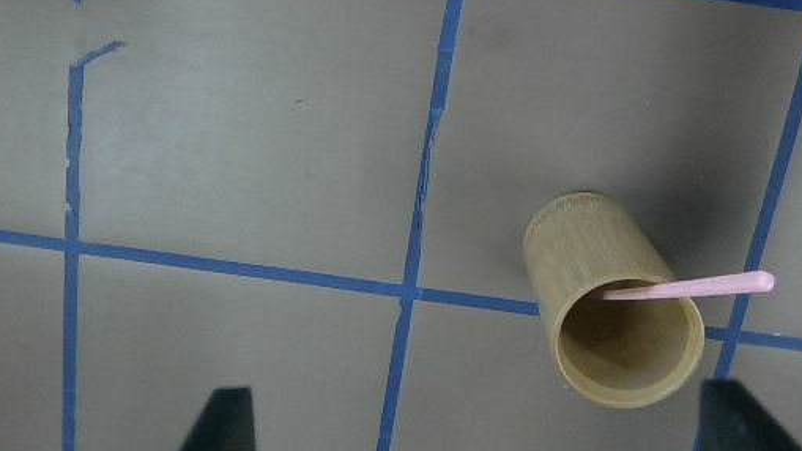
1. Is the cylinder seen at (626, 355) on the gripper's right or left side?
right
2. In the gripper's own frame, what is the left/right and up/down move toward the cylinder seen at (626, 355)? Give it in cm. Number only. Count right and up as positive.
[11.4, -10.7]
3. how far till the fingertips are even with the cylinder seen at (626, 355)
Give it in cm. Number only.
27.5
